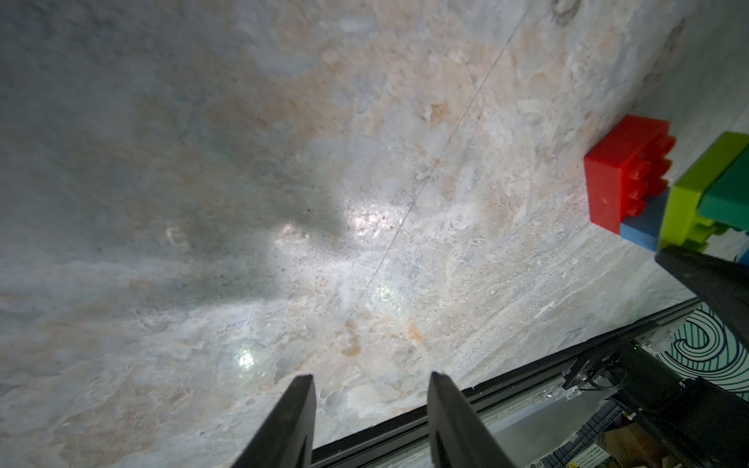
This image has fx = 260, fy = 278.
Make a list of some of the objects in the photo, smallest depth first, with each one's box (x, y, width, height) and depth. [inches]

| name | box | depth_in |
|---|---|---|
| red toy brick | [584, 115, 92, 119] | 5.4 |
| blue toy brick | [620, 190, 49, 62] | 5.9 |

